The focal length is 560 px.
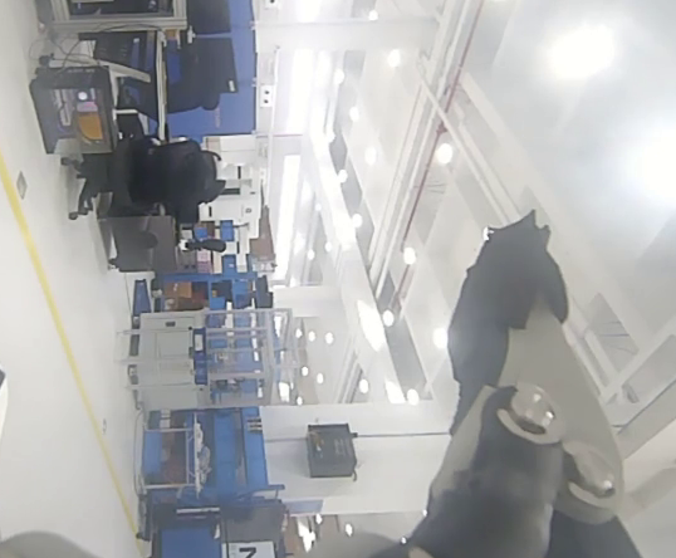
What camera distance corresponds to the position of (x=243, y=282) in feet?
19.999

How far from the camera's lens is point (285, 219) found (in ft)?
20.526

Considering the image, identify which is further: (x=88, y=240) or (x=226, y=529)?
(x=226, y=529)

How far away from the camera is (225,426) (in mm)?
6028

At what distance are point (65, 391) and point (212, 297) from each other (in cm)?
273.0

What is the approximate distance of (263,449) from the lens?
6.072 meters

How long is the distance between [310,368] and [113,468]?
9.189 feet

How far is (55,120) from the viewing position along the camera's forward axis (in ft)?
9.508

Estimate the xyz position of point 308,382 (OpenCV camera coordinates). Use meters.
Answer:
(-0.461, 1.201, 7.009)

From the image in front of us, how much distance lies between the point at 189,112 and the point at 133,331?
2.722 meters

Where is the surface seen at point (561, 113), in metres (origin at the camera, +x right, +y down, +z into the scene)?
(1.705, -1.381, 4.932)

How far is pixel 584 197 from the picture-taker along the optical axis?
16.306 feet

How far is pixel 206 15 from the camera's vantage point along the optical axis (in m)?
3.184

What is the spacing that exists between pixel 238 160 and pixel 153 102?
2.116 m

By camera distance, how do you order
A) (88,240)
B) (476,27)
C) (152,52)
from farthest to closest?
1. (476,27)
2. (88,240)
3. (152,52)

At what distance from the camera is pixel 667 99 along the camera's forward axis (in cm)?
410.6

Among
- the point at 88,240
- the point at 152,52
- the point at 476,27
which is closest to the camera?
the point at 152,52

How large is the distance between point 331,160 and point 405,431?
10.098 ft

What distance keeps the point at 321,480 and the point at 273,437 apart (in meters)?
0.632

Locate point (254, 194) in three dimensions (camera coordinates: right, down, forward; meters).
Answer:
(-0.922, -0.906, 5.728)

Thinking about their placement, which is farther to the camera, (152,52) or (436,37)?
(436,37)

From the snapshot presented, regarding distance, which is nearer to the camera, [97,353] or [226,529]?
[97,353]

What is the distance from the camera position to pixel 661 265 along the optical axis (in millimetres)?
4567
